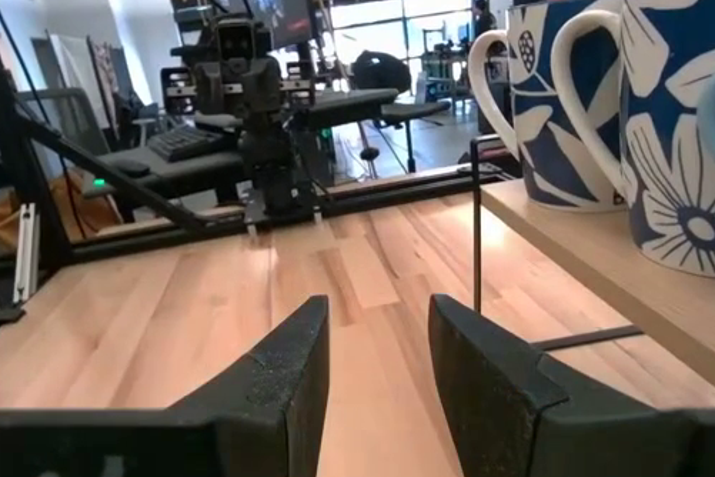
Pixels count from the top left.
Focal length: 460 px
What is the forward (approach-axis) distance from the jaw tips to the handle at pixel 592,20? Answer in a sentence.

The axial distance from the jaws to the handle at pixel 592,20 is 115 mm.

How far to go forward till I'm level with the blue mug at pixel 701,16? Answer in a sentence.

Projected onto the approach axis, the distance from the fingertips to the blue mug at pixel 701,16 comes to 62 mm.

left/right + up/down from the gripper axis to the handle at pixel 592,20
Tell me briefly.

Shift 96 mm to the right and 71 mm up.

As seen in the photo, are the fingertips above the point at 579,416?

Yes.

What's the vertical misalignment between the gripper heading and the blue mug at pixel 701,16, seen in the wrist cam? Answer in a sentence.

To bring the jaws onto the blue mug at pixel 701,16 vertically in the wrist view, the gripper should travel 69 mm up.

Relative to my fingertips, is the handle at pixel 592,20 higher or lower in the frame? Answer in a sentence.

In the frame, the handle at pixel 592,20 appears higher than the fingertips.

